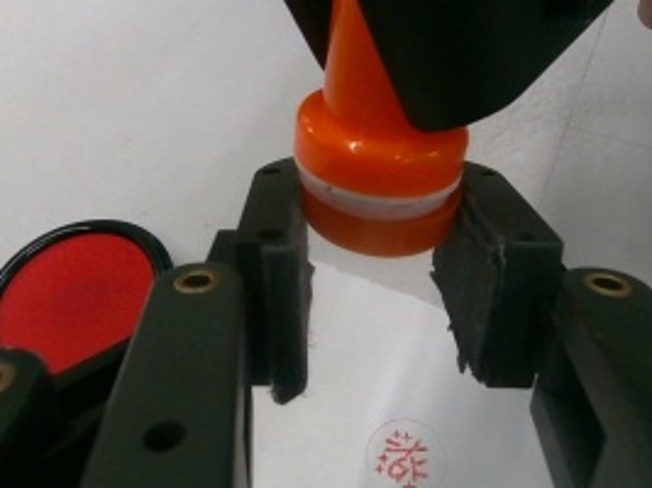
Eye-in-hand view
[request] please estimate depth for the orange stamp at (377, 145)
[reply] About 3.3 inches
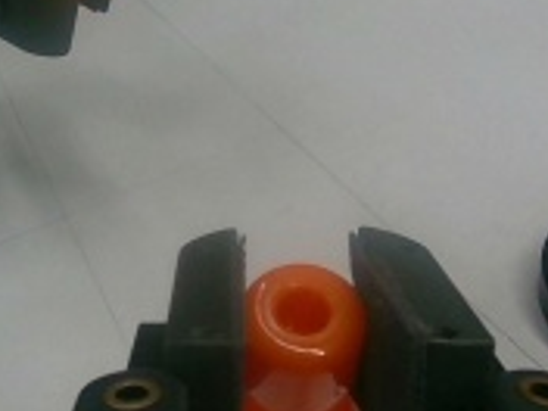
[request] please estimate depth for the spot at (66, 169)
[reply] About 10.8 inches
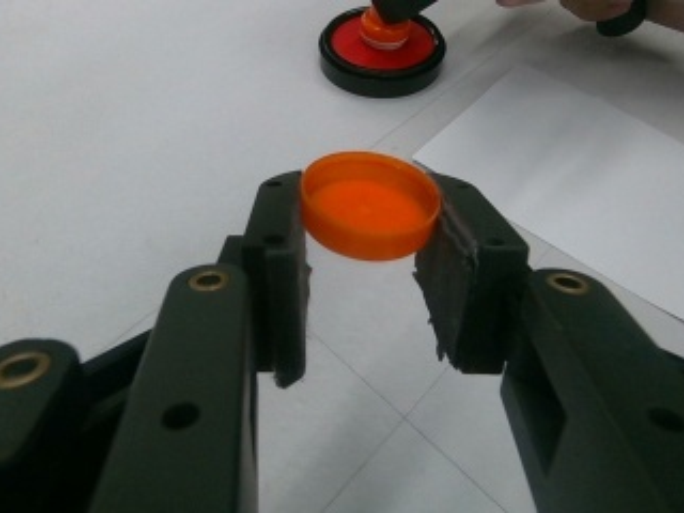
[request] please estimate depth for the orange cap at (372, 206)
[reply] About 4.4 inches
